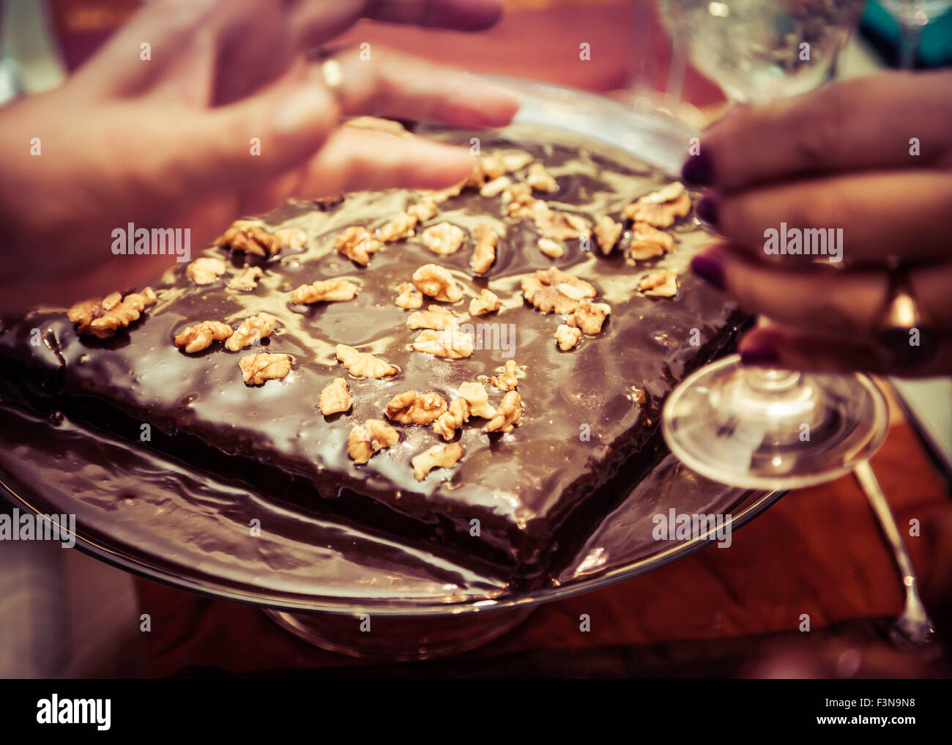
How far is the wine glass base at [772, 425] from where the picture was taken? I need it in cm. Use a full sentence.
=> From the lens, the wine glass base at [772, 425] is about 35.2 cm away.
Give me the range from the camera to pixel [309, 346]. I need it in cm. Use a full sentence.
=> The range from the camera to pixel [309, 346] is 41.2 cm.
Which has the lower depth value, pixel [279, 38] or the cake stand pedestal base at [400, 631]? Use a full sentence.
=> Between pixel [279, 38] and the cake stand pedestal base at [400, 631], the one more in the foreground is pixel [279, 38].
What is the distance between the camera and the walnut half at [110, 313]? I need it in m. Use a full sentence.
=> Looking through the camera, the walnut half at [110, 313] is about 0.422 m away.
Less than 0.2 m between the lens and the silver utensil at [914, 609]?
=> no
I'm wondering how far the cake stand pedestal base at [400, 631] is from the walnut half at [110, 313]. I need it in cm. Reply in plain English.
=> Straight-line distance, the walnut half at [110, 313] to the cake stand pedestal base at [400, 631]: 16.1 cm.
